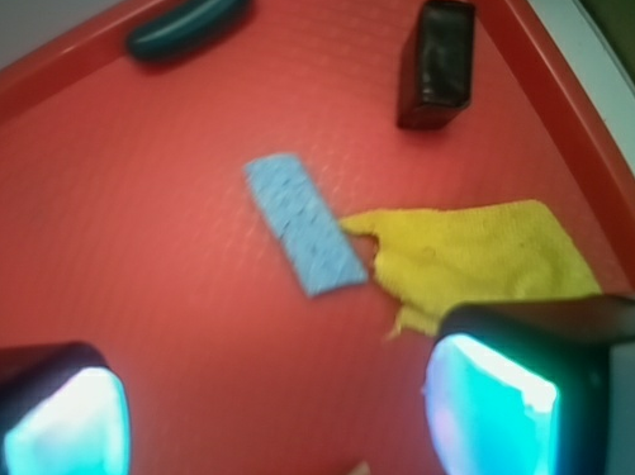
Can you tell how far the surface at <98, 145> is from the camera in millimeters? 199
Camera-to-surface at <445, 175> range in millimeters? 201
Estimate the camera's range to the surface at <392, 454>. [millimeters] 194
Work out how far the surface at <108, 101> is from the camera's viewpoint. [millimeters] 200
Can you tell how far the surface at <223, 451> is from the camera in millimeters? 192
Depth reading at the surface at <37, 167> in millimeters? 197
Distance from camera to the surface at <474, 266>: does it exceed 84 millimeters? Yes.
